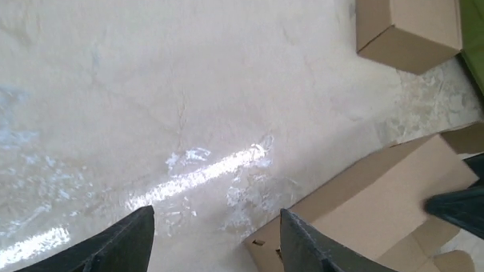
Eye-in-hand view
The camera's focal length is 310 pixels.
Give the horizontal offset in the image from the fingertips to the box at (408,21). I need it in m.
0.216 metres to the right
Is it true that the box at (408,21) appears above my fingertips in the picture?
yes
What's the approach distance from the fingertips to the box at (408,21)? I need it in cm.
28.4 centimetres
